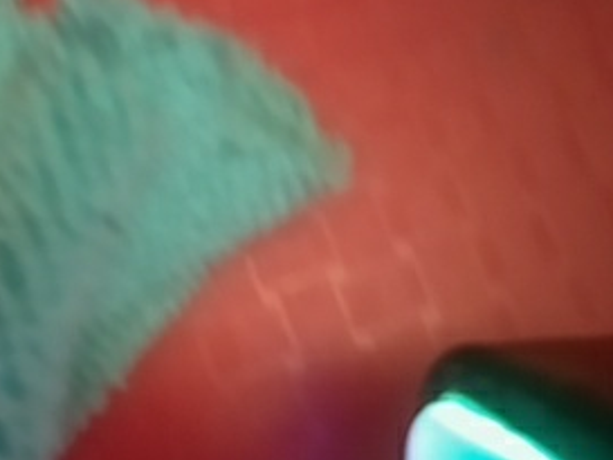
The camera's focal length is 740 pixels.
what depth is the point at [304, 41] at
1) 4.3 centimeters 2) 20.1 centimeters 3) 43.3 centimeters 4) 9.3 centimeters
4
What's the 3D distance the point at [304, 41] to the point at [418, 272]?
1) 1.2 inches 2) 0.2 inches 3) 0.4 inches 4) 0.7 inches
1
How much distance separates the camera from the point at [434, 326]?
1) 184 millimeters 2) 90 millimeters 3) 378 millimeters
2
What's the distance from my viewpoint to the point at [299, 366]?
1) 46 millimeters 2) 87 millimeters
2
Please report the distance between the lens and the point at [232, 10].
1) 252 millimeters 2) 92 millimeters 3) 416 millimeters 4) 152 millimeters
2
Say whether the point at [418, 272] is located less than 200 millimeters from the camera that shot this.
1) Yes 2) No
1
